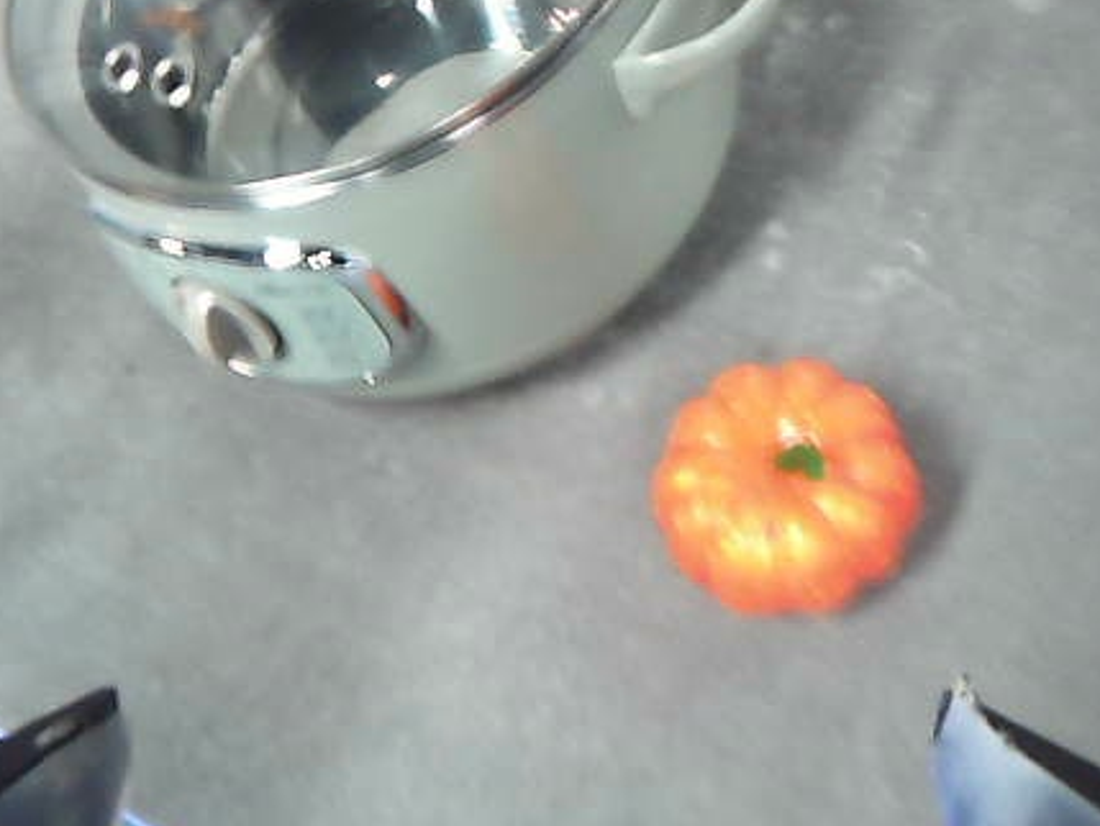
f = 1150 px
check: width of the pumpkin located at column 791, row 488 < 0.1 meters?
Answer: Yep.
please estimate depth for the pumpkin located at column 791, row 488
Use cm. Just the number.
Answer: 35.0
